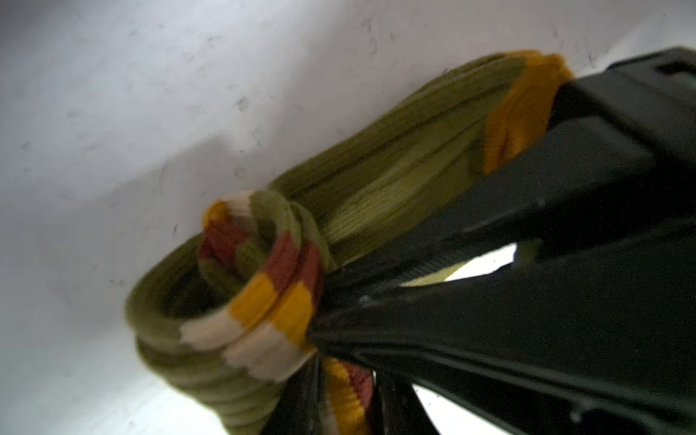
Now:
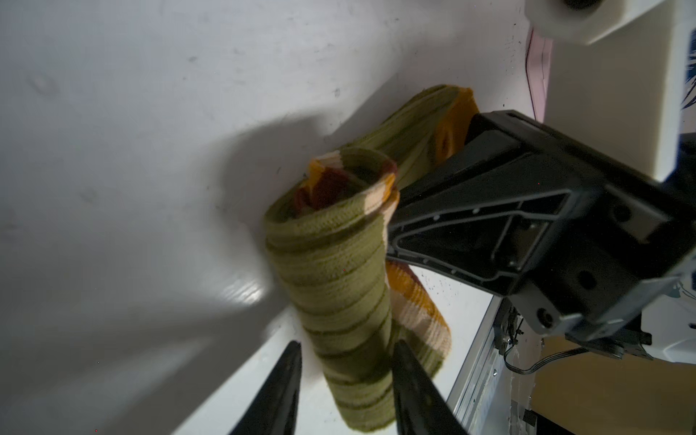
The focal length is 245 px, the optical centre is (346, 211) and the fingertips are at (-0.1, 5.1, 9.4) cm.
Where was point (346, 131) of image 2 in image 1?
[275, 152]
